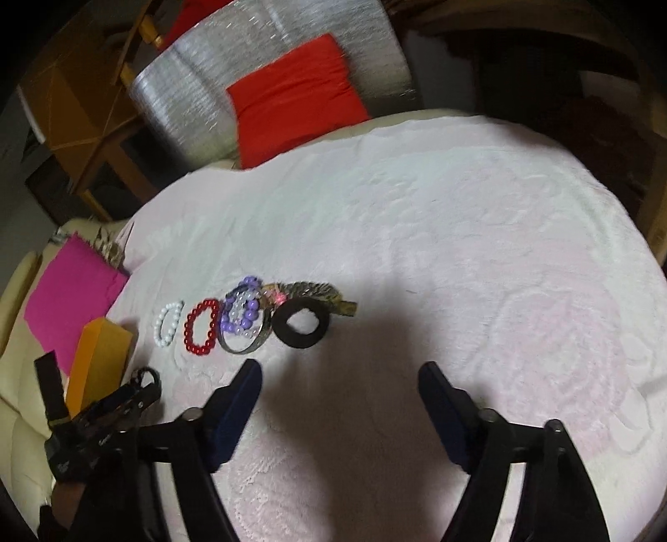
Query: Which one is farther, camera-wise: pixel (155, 232) or pixel (444, 195)?
Result: pixel (155, 232)
Query: I'd like the distance from the camera to pixel (426, 340). (in millimetres) Leave out the unit.
Result: 159
Query: Which of the two, pixel (174, 120) or pixel (450, 144), is further from the camera?
Result: pixel (174, 120)
Query: Pixel (398, 338) is how far from the camera (millimetres)? Leave out the unit.
Result: 167
